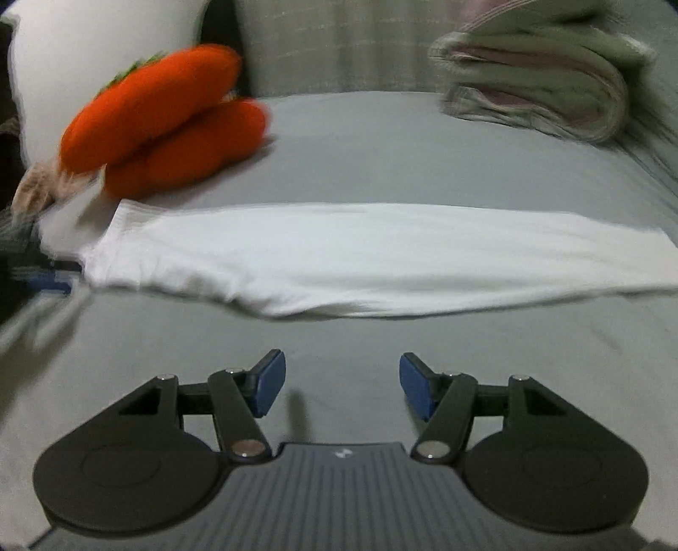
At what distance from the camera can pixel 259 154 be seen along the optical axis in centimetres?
51.7

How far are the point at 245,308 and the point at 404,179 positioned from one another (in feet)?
0.818

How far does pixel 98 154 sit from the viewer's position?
0.984ft

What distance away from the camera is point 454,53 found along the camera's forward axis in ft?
1.800

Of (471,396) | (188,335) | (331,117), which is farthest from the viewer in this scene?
(331,117)

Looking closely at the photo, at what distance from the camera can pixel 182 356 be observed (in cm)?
19.1

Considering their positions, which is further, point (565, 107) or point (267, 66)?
point (267, 66)

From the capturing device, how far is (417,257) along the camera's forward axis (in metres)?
0.229

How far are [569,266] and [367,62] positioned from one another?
7.157ft

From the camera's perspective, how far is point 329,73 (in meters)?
1.916

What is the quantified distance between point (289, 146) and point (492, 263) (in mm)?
440

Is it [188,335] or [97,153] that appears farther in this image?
[97,153]

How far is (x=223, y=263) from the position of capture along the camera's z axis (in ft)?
0.824

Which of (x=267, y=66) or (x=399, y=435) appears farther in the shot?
(x=267, y=66)

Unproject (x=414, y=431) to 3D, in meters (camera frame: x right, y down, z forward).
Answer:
(0.035, 0.074, 0.141)

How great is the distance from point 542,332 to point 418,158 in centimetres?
32.8

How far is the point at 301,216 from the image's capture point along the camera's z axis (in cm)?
29.5

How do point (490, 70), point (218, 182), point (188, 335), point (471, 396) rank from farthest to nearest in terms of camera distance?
point (490, 70) → point (218, 182) → point (188, 335) → point (471, 396)

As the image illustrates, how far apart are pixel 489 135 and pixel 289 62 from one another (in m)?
2.075

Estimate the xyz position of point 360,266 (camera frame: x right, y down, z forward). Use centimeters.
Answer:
(1.3, -1.0, 22.6)

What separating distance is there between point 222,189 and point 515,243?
374 millimetres

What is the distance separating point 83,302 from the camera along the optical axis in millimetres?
247

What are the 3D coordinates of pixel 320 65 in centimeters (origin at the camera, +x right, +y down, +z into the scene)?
(-15.4, -154.9, 188.9)
